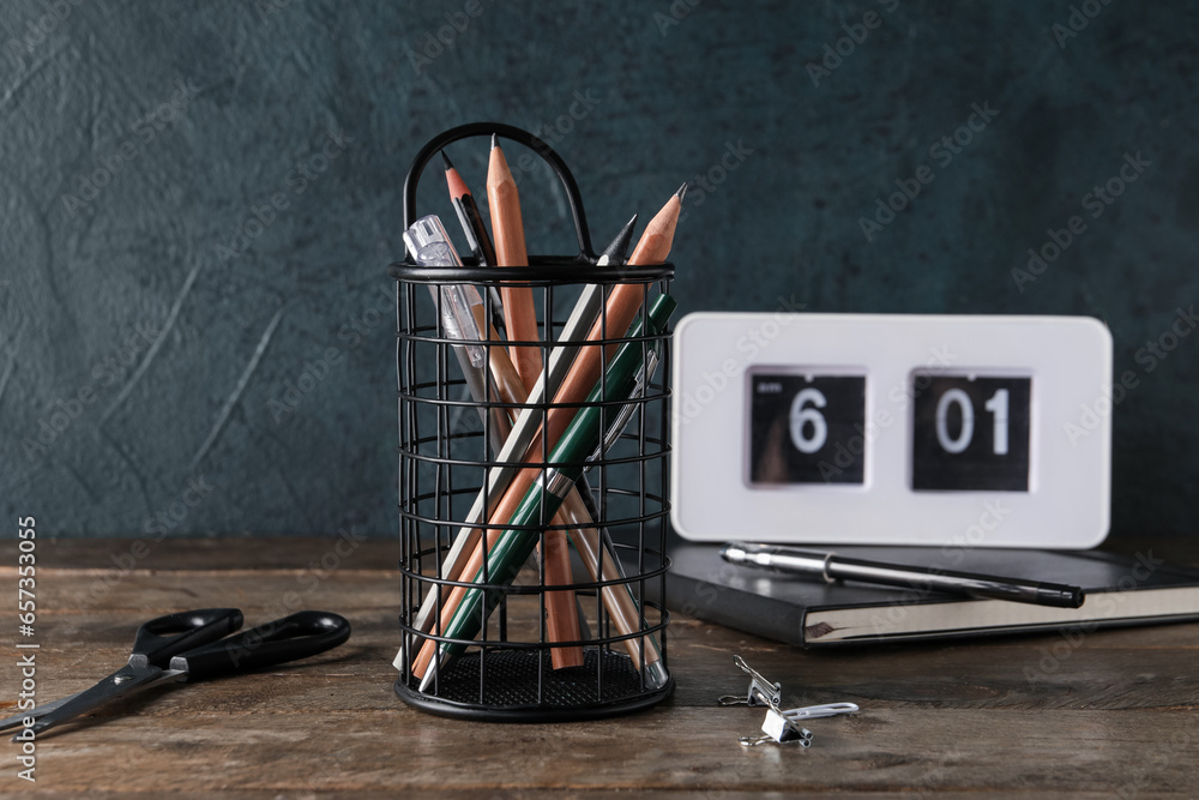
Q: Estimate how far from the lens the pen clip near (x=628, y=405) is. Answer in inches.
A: 20.4 in
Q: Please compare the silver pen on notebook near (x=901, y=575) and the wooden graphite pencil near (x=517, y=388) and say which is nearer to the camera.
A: the wooden graphite pencil
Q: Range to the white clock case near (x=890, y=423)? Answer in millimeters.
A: 745 mm
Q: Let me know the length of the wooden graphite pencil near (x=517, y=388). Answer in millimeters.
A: 162 mm
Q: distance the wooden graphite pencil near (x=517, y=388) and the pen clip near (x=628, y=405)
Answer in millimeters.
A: 35 mm
